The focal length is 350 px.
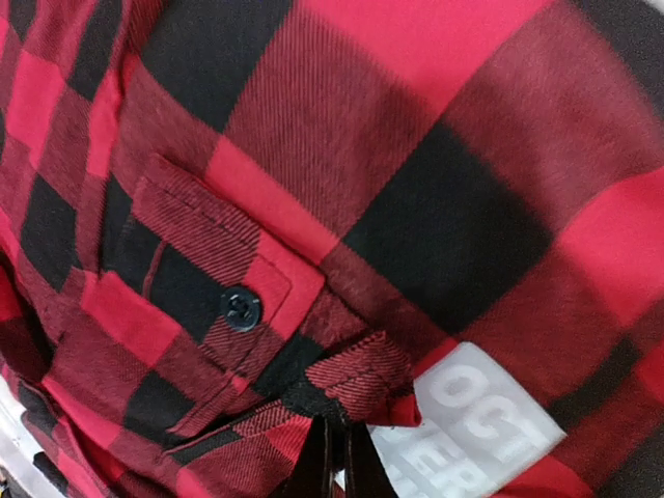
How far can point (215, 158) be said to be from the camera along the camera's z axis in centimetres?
8.4

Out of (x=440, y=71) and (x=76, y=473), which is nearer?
(x=440, y=71)

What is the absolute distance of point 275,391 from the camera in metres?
0.095

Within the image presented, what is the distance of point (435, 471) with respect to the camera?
98mm

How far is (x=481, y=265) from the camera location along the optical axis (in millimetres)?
79

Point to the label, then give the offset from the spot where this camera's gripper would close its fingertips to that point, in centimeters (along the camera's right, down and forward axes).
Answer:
(477, 425), offset (4.2, 0.1, -0.2)

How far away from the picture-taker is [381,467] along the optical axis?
0.213 ft

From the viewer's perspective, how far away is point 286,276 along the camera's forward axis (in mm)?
87

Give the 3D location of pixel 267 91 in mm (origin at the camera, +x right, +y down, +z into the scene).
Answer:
(-15, -35, 74)

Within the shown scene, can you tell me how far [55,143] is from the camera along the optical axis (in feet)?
0.334

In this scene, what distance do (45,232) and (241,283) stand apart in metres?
0.101

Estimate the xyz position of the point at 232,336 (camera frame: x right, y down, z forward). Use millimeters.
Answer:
(-28, 25, 94)

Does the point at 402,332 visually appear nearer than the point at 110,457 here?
Yes

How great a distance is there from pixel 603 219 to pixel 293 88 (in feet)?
0.259

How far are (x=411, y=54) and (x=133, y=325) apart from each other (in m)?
0.111

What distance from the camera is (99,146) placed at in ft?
0.305

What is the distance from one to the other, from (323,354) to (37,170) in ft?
0.435

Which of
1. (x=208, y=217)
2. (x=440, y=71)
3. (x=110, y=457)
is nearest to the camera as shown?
(x=440, y=71)
